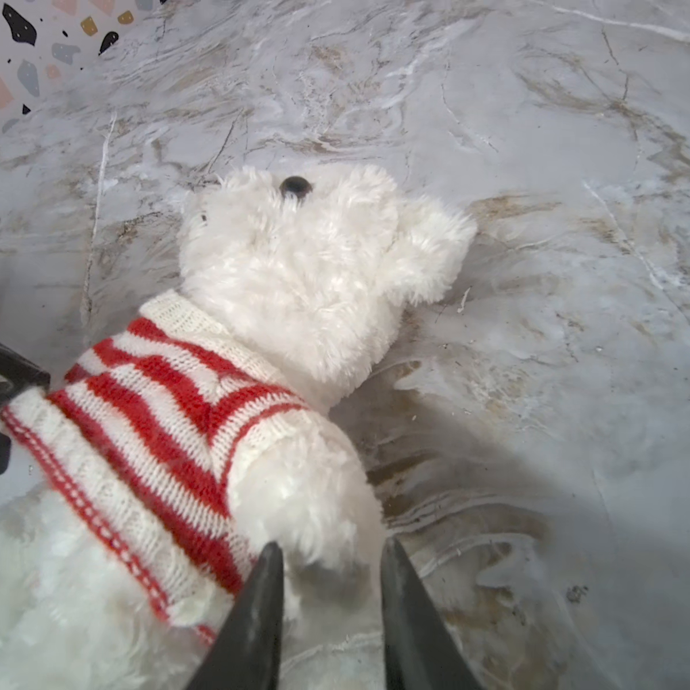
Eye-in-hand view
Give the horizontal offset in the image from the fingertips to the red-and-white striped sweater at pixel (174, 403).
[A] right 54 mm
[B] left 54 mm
B
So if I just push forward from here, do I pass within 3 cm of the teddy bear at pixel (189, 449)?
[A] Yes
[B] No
B
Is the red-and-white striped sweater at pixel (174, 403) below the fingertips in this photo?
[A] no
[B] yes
A
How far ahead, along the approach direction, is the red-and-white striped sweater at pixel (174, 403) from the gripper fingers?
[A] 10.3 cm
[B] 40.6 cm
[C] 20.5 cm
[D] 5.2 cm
D
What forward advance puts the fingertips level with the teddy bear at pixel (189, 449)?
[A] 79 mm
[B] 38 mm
B
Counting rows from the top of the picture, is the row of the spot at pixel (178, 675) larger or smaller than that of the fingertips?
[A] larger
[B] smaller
A
